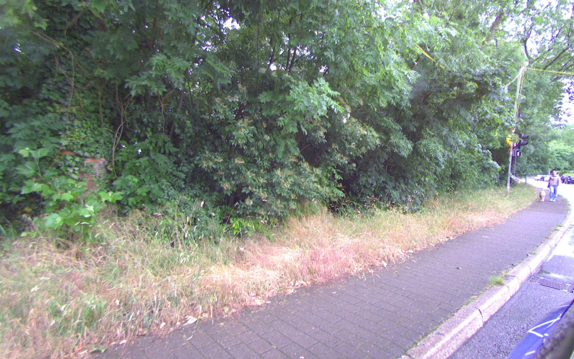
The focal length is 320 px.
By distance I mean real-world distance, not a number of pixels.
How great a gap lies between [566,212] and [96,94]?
48.0ft

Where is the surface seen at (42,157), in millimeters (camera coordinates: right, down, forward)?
(-2903, -249, 3763)

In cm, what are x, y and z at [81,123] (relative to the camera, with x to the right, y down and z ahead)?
(-251, -66, 387)

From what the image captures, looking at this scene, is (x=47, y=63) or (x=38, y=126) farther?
(x=47, y=63)

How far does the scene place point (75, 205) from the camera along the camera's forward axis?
350cm

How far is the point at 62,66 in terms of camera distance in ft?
12.3

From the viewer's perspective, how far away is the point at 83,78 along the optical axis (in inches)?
150

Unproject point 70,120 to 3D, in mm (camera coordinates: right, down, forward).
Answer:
(-2599, -686, 3800)

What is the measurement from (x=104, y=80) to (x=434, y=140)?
6.10 meters

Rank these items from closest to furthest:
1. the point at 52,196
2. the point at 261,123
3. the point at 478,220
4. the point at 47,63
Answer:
1. the point at 52,196
2. the point at 47,63
3. the point at 261,123
4. the point at 478,220

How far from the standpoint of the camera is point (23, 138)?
132 inches

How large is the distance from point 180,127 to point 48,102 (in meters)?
1.54

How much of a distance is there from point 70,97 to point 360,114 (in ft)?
18.0

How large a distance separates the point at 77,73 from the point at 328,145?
4.07 meters

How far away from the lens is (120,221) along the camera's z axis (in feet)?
13.3

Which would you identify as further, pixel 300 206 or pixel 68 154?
pixel 300 206

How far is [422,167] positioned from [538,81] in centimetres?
1261

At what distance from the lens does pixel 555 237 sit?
23.5ft

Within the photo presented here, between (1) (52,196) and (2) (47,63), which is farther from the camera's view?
(2) (47,63)

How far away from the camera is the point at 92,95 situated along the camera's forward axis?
3951 millimetres

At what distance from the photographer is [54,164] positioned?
3.74 meters

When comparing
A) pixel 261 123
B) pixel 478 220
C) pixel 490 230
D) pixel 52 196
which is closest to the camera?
pixel 52 196

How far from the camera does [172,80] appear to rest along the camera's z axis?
3596 mm
